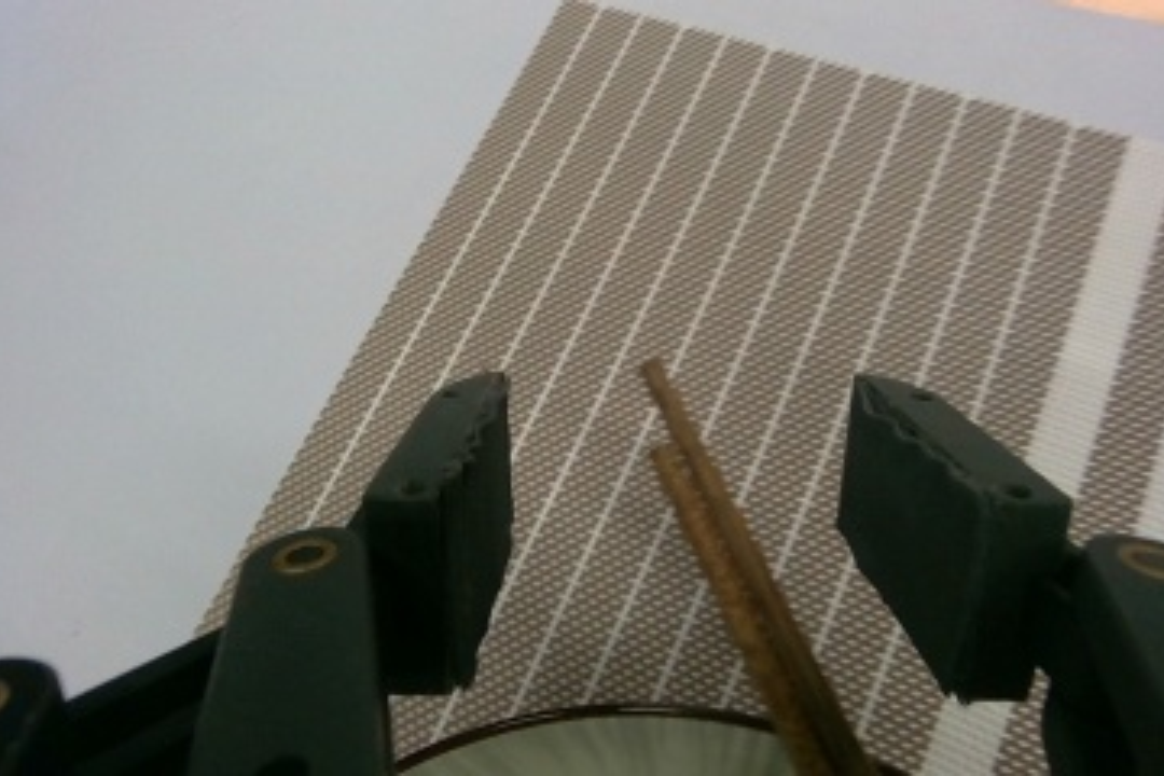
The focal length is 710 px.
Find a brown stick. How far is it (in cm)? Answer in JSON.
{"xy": [777, 651], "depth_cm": 13.2}
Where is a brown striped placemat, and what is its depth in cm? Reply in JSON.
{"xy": [758, 215], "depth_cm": 17.2}
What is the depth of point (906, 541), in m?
0.083
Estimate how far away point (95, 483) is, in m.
0.178
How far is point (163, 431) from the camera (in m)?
0.179
